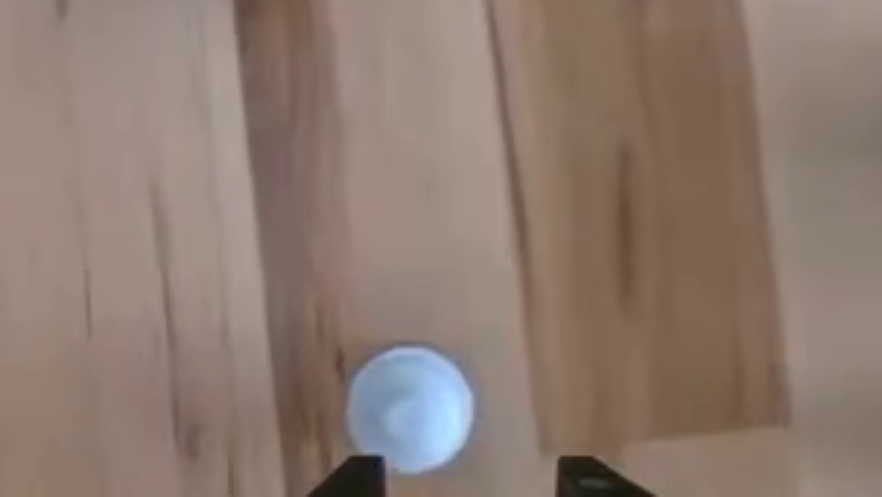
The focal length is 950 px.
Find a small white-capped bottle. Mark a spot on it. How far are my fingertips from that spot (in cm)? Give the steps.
Where the fingertips would meet: pixel (480, 495), depth ≈ 10.9 cm
Small white-capped bottle: pixel (410, 410), depth ≈ 12.3 cm
Ahead = object depth - fingertip depth = 12.3 - 10.9 = 1.4 cm
Right of the fingertips ≈ -0.8 cm
Down from the fingertips ≈ -0.9 cm
Total distance = √(ahead² + right² + down²) = √(1.4² + (-0.8)² + (-0.9)²) = 1.8 cm
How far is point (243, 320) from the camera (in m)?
0.164
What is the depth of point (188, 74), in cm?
16.6
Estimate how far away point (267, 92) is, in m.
0.166
